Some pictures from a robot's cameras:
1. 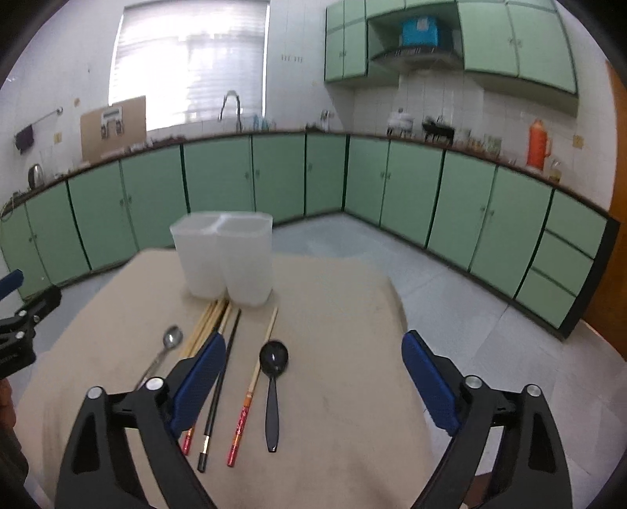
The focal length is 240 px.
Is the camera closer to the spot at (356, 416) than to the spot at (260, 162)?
yes
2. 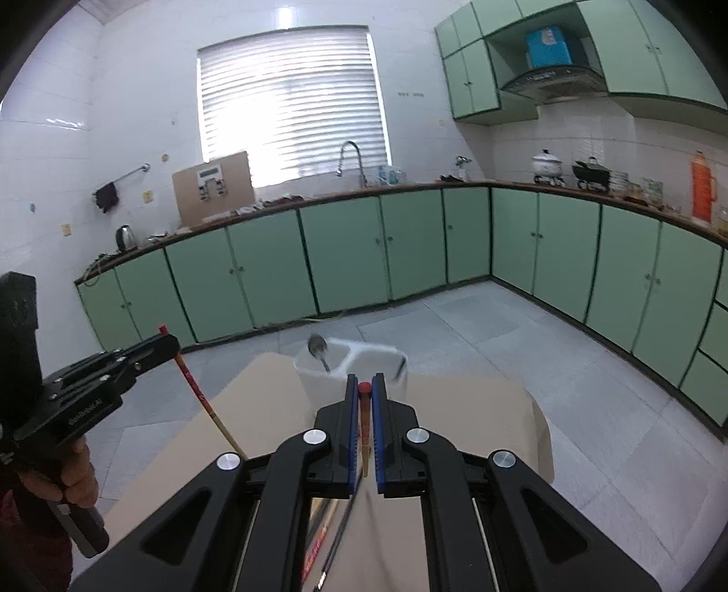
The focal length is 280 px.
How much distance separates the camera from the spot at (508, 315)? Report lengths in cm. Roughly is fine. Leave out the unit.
160
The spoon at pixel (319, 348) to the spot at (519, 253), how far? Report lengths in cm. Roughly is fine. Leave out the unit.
179
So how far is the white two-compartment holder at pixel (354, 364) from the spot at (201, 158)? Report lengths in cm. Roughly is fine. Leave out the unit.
212
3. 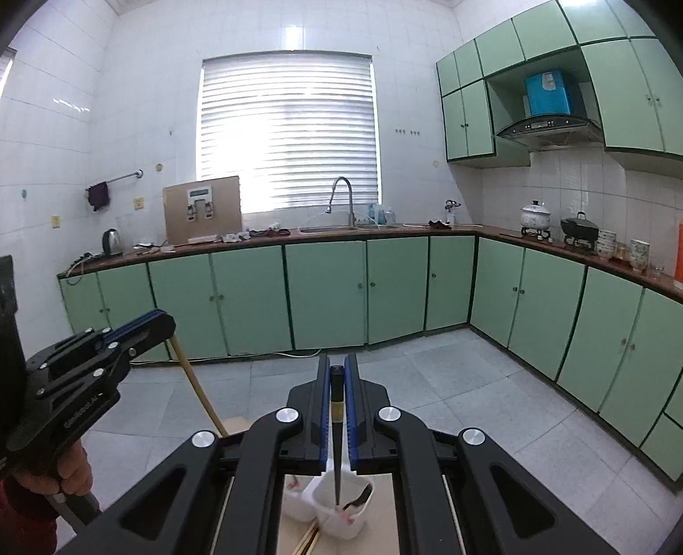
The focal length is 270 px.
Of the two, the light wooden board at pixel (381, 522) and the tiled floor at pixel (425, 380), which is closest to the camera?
light wooden board
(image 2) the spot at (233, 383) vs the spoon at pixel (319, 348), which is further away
spot at (233, 383)
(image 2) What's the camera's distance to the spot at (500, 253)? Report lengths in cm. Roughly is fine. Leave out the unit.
192
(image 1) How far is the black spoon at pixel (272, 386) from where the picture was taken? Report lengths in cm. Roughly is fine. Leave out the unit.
24
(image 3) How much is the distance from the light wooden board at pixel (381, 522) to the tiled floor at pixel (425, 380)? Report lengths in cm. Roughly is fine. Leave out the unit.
124
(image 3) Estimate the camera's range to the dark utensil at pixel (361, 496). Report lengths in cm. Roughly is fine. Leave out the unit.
27
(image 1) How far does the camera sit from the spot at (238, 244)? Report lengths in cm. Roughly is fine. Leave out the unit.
30
